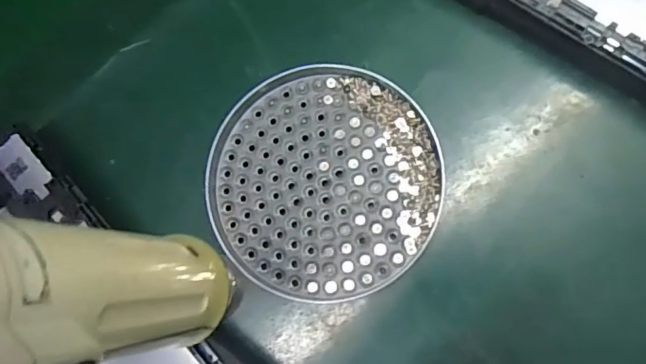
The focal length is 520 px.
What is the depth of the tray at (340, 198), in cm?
26.3
